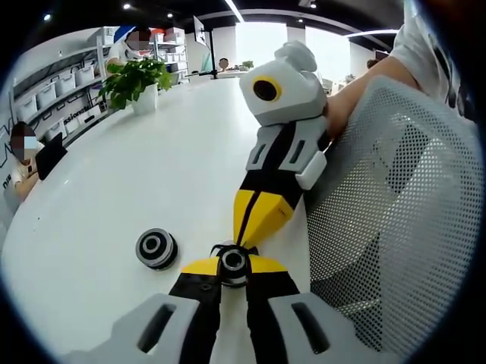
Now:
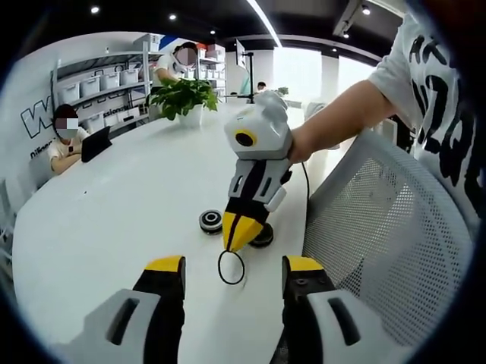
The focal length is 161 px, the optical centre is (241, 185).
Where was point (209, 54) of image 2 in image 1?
[167, 38]
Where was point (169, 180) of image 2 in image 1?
[110, 185]
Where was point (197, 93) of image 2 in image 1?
[146, 73]
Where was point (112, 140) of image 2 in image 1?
[67, 147]
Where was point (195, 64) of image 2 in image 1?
[153, 50]
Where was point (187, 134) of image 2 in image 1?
[141, 122]
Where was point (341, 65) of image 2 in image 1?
[307, 35]
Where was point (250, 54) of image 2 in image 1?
[210, 30]
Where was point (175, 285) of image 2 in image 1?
on the gripper
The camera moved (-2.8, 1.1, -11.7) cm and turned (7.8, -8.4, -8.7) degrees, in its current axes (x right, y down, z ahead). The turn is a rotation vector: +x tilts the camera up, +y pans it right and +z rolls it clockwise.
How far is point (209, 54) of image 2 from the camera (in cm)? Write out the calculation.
In image 1: (167, 38)
Lens distortion: too large to triangulate
Estimated depth ≈ 318.0 cm
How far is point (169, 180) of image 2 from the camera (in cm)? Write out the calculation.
In image 1: (110, 185)
Lens distortion: too large to triangulate
Estimated depth ≈ 38.0 cm
